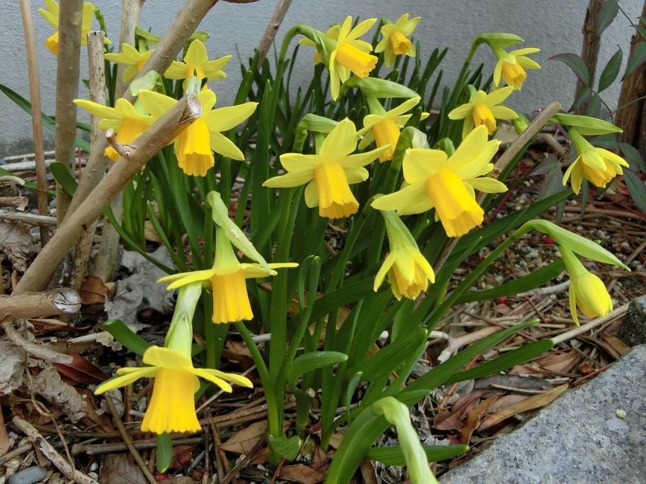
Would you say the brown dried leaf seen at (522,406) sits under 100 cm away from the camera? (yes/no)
yes
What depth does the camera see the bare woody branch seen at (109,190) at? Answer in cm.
57.5 cm
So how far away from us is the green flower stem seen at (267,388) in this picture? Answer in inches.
24.1 in
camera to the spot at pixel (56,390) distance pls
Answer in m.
0.632 m
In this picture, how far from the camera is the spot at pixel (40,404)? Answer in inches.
25.0 in
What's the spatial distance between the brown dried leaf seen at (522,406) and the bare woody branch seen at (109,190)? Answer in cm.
37.2 cm
